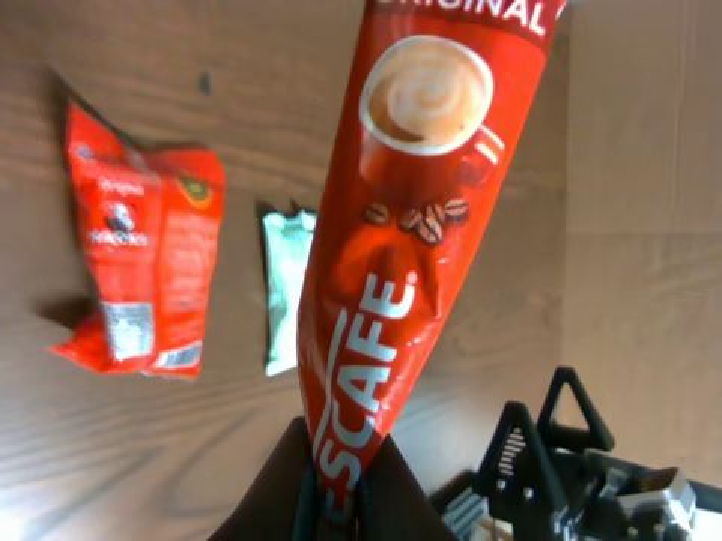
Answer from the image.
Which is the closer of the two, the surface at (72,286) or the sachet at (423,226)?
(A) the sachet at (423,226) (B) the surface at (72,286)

(A) the sachet at (423,226)

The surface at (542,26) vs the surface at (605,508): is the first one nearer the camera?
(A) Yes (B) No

(A) Yes

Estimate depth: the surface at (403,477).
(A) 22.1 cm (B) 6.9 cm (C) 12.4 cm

(B) 6.9 cm

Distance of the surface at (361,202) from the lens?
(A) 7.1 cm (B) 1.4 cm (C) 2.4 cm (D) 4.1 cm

(A) 7.1 cm

